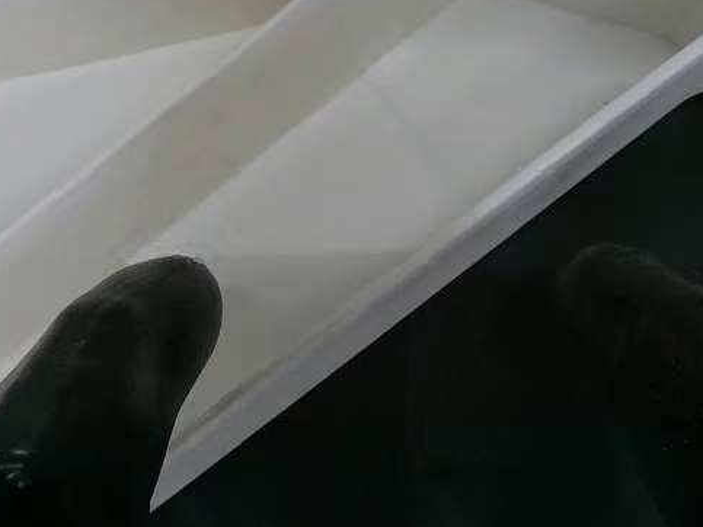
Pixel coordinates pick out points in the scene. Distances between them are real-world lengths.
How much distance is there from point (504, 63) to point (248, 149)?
2.79 inches

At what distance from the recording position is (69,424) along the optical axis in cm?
6.0

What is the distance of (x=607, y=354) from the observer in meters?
0.09

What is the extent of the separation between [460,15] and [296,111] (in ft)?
0.17

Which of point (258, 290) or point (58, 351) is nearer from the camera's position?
point (58, 351)

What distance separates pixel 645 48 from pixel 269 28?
3.51 inches

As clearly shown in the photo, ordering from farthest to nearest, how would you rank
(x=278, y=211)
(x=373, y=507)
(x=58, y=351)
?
(x=278, y=211)
(x=373, y=507)
(x=58, y=351)

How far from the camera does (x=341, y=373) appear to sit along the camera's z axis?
0.11 meters

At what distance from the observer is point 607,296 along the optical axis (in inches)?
3.56

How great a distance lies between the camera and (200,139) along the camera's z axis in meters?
0.15

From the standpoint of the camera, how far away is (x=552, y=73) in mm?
150

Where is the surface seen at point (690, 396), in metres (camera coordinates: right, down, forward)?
(0.040, 0.016, 0.072)

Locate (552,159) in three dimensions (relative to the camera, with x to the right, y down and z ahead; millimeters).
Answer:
(36, -19, 108)

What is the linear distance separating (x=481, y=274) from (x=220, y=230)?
64mm

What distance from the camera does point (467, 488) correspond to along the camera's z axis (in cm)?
10.4

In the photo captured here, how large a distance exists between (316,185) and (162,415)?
0.265 ft

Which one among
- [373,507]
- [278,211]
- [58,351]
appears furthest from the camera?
[278,211]

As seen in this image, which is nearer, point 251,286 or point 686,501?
point 686,501

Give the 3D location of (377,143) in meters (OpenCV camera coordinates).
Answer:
(0.007, -0.031, 0.152)

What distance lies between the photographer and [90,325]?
7.0 cm

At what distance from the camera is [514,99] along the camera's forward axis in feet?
0.49

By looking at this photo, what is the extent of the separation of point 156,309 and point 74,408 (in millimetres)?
20

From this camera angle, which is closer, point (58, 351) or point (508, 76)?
point (58, 351)
